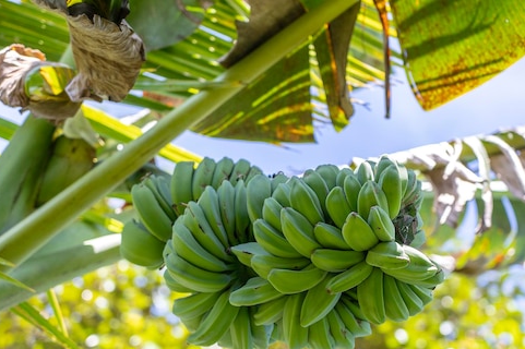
point x=200, y=267 range from camera (m): 2.04
the green banana located at x=197, y=275 or the dry banana leaf strip located at x=33, y=83 farther away: dry banana leaf strip
farther target (the bunch of green banana located at x=285, y=252, point x=56, y=158): point x=56, y=158
